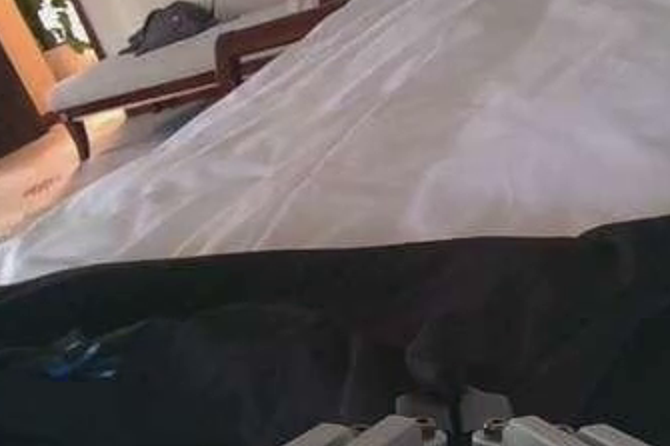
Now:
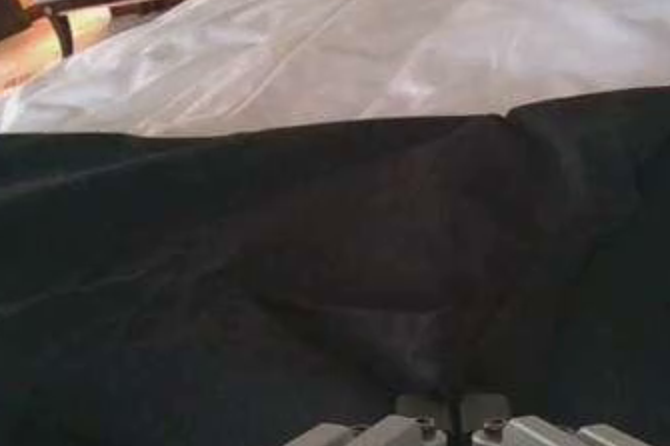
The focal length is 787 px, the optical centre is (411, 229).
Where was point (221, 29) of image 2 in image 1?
[222, 161]
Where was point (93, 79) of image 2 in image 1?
[92, 226]
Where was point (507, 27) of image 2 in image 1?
[518, 149]
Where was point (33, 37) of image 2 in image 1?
[50, 142]
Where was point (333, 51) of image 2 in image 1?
[337, 185]
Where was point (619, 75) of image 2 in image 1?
[645, 204]
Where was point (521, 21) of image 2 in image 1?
[533, 141]
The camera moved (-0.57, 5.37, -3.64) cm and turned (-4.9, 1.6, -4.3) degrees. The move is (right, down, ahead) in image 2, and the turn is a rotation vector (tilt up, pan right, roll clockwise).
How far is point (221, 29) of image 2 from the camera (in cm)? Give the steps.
Same point in image 1: (222, 161)
Lens distortion: small
Without the rotation = (222, 161) rotated by (4.9, -1.6, 4.3) degrees = (204, 77)
Parallax in y = 77 - 29 = 48 px
Pixels from centre = 77 - 229 = -152 px
Depth = (focal length * move down - pixels from centre * move ahead) / parallax = (787 * 5.37 - (-152) * (-3.64)) / 48 = (4226.19 - 553.28) / 48 = 3672.91 / 48 = 76.5 cm
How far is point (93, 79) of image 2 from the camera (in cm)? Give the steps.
Same point in image 1: (92, 226)
Lens distortion: small
Without the rotation = (92, 226) rotated by (4.9, -1.6, 4.3) degrees = (68, 133)
Parallax in y = 133 - 79 = 54 px
Pixels from centre = 133 - 229 = -96 px
Depth = (focal length * move down - pixels from centre * move ahead) / parallax = (787 * 5.37 - (-96) * (-3.64)) / 54 = (4226.19 - 349.44) / 54 = 3876.75 / 54 = 71.8 cm
